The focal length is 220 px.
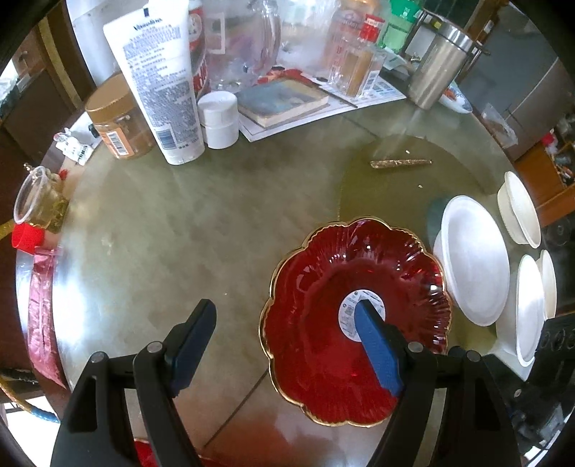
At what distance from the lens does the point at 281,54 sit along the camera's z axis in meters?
0.224

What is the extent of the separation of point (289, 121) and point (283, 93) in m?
0.046

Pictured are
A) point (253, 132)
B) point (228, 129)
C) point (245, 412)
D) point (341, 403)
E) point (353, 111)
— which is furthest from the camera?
point (353, 111)

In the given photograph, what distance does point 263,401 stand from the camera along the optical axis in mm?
156

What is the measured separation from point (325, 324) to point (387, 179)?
167mm

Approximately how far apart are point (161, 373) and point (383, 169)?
25.9 centimetres

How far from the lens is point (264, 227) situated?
0.200 meters

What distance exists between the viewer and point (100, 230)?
17.8cm

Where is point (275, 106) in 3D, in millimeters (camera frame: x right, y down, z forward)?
(-11, -151, 211)

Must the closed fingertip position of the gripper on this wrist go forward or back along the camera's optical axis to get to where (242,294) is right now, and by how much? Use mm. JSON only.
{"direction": "forward", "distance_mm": 51}

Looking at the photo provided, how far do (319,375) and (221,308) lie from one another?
97 mm

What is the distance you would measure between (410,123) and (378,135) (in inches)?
3.55

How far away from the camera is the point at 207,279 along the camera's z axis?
0.595 ft

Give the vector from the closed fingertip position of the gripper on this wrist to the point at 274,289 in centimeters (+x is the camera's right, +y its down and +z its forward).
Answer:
(-0.6, -0.5, 0.6)

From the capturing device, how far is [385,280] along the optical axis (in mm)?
167

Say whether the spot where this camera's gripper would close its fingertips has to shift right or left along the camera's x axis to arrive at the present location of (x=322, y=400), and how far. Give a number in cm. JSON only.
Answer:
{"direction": "right", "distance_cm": 2.6}

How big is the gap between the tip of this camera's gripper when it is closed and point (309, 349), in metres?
0.047

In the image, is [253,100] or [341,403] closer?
[341,403]

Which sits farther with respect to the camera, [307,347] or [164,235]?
[164,235]

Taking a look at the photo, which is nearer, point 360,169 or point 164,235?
point 164,235

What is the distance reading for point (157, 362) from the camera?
0.061 metres

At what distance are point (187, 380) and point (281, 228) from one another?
0.153 meters

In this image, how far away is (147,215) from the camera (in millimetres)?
190

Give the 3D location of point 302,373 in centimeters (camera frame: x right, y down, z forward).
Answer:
(1.1, 8.9, 13.1)

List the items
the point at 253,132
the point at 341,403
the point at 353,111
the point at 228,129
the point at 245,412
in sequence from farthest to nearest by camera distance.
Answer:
the point at 353,111
the point at 253,132
the point at 228,129
the point at 245,412
the point at 341,403

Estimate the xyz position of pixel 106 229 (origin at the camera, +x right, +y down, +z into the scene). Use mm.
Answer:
(-192, -14, 180)

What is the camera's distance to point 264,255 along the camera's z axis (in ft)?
0.634
